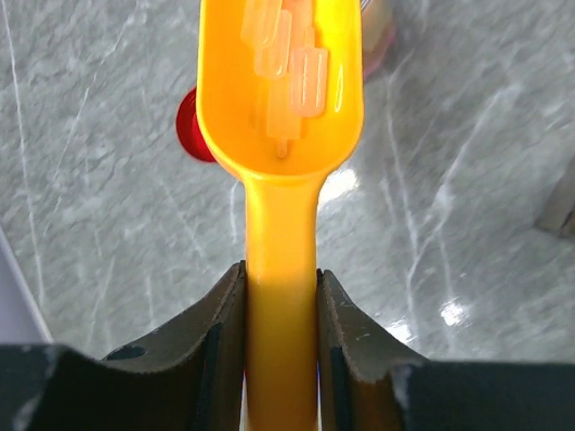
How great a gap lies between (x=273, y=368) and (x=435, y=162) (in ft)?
0.749

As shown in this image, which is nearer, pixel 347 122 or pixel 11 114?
pixel 347 122

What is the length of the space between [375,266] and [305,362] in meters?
0.206

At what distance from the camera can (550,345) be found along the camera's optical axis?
0.290 metres

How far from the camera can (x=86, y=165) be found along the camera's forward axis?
402 mm

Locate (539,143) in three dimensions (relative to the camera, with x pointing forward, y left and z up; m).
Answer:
(0.285, -0.174, 0.050)

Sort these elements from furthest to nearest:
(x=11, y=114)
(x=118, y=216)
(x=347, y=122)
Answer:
(x=11, y=114) > (x=118, y=216) > (x=347, y=122)

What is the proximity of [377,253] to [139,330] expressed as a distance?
0.763ft

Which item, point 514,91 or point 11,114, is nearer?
point 514,91

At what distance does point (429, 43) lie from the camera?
11.96 inches

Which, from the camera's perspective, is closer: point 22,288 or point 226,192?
point 226,192

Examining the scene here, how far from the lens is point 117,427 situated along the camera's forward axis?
46 mm

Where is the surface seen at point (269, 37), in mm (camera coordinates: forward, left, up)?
(163, 7, 68)

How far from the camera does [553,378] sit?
1.28 inches

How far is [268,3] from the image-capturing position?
0.541 ft

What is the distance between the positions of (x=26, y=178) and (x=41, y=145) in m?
0.037

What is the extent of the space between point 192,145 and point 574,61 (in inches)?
11.28

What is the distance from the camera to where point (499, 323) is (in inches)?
11.80

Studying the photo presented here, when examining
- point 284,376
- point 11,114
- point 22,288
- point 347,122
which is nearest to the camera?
point 284,376

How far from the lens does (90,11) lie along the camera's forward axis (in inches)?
15.37

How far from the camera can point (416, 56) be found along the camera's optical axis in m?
0.307

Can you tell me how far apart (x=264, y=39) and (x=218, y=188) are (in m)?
0.210

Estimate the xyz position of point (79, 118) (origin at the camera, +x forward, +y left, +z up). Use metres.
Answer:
(0.401, 0.193, 0.090)
